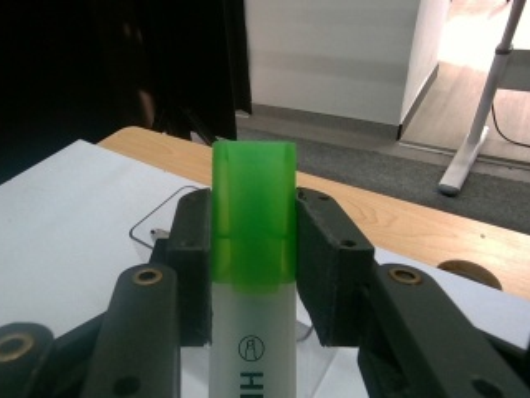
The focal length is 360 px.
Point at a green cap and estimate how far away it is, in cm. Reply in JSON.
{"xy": [252, 165], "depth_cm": 9.4}
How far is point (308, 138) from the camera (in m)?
1.734
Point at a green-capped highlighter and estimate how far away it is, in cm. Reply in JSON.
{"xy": [252, 357], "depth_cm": 9.3}
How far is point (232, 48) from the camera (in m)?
1.796
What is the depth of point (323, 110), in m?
1.724
